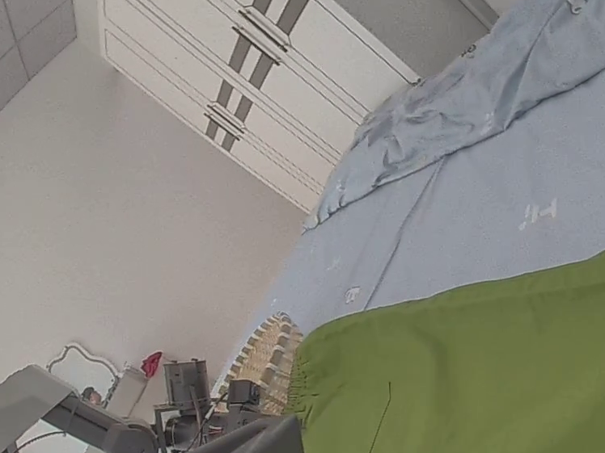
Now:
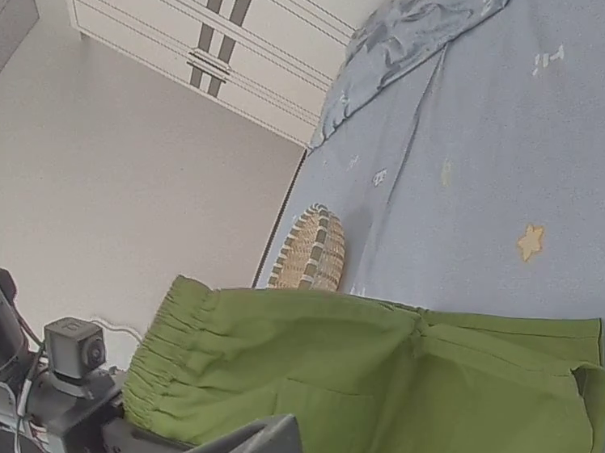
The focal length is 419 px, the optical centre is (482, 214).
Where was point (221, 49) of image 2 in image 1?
[238, 107]
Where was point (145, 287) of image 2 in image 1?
[129, 322]
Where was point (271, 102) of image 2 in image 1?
[281, 167]
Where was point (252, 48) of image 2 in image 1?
[268, 112]
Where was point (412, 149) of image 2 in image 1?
[386, 275]
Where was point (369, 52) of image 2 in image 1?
[370, 145]
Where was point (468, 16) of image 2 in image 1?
[468, 132]
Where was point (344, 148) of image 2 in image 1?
[331, 243]
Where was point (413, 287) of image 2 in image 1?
hidden
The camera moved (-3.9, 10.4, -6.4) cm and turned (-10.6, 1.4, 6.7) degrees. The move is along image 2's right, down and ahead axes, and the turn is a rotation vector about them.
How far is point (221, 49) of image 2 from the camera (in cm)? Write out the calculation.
Same point in image 1: (238, 107)
Lens distortion: too large to triangulate
Estimated depth ~ 181.6 cm
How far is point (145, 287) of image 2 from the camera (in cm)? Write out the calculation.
Same point in image 1: (129, 322)
Lens distortion: too large to triangulate
Estimated depth ~ 259.8 cm
